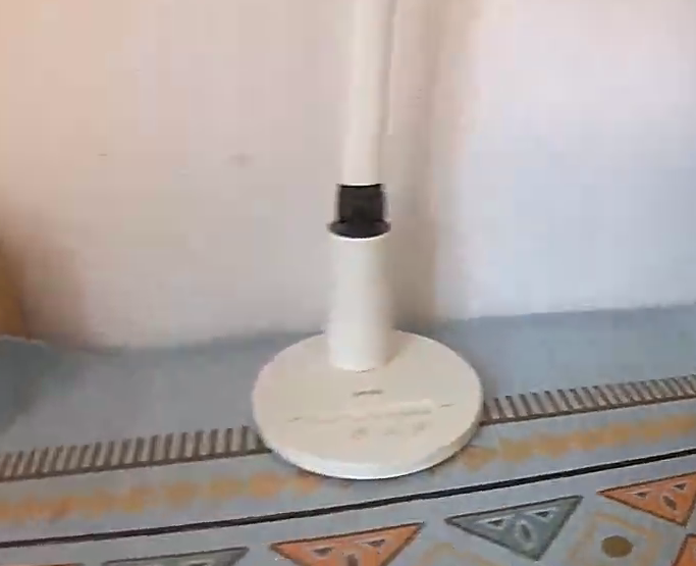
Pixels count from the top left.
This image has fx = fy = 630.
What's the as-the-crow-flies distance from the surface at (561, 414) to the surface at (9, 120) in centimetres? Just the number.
47

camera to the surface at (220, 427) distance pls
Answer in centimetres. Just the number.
42

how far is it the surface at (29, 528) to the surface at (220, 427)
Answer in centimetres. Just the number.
15

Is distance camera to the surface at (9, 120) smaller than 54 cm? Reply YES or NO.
YES.

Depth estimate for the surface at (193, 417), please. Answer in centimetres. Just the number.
43

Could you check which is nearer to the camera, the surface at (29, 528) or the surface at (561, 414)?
surface at (29, 528)

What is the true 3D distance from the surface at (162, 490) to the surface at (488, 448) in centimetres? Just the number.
21

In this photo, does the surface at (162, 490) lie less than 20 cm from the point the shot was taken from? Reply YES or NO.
NO.

